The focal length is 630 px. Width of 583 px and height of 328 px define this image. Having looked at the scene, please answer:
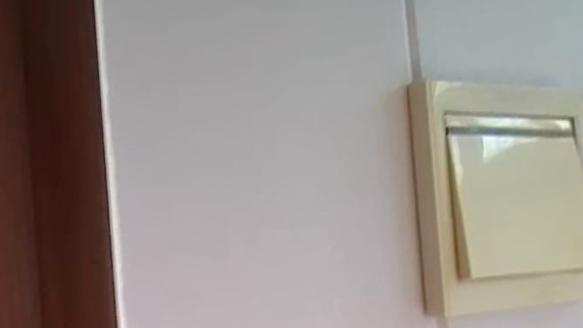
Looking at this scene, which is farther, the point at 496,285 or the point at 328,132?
the point at 328,132

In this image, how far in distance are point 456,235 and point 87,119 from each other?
137 millimetres

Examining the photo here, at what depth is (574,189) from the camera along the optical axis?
0.270m

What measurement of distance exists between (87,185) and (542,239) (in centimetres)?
17.4

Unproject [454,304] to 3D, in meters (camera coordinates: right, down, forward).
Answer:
(0.058, 0.051, 0.232)

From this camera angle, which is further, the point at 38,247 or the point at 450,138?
the point at 450,138

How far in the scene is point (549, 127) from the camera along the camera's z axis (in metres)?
0.269

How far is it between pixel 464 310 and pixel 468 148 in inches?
2.37

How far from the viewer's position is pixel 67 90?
18.8 cm

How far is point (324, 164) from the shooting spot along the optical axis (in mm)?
301

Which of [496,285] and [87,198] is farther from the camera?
[496,285]

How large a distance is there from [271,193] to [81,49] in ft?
0.490

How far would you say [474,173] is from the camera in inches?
9.66

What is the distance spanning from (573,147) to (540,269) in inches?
2.29

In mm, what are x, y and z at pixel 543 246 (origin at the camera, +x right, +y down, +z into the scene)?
(97, 32, 253)

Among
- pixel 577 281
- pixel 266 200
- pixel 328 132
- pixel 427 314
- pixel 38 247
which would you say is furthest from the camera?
pixel 266 200

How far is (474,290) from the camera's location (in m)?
0.234

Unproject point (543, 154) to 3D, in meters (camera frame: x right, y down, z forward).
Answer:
(0.101, -0.003, 0.265)

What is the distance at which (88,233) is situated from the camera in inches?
7.21

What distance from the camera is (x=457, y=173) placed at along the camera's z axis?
0.244 meters

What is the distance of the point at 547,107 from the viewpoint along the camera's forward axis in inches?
10.57

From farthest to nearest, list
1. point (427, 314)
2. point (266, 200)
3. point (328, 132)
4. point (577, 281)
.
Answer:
point (266, 200), point (328, 132), point (577, 281), point (427, 314)

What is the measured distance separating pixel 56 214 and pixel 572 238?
0.647 feet
